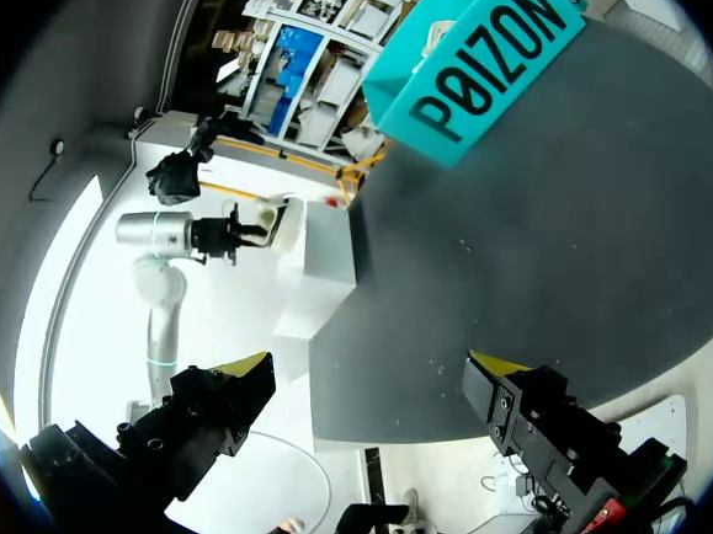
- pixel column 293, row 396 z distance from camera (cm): 146.9
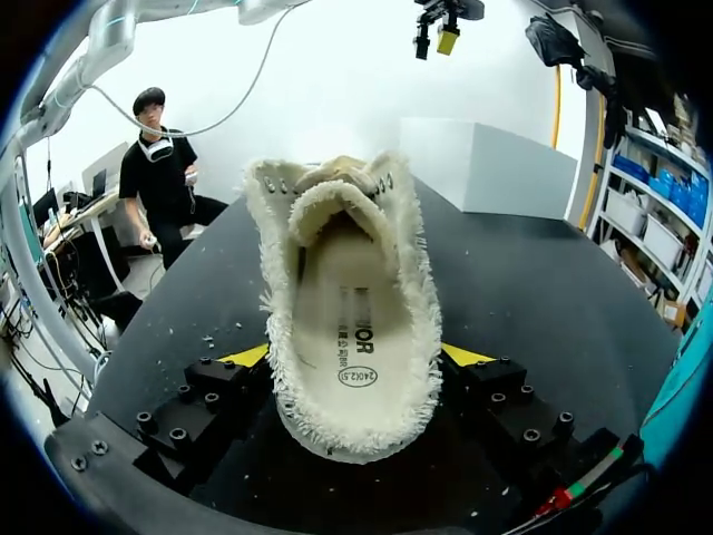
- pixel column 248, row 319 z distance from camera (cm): 14.9
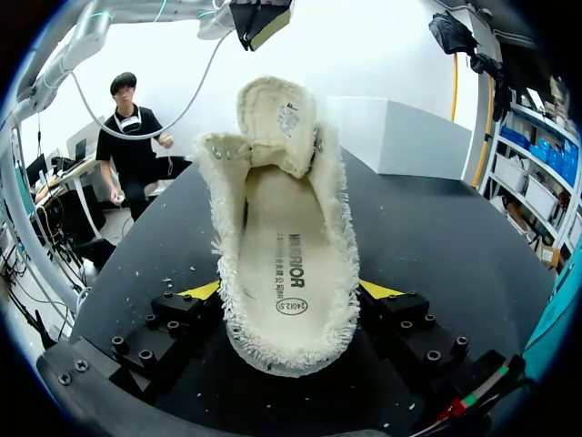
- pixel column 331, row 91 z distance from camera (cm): 119.4
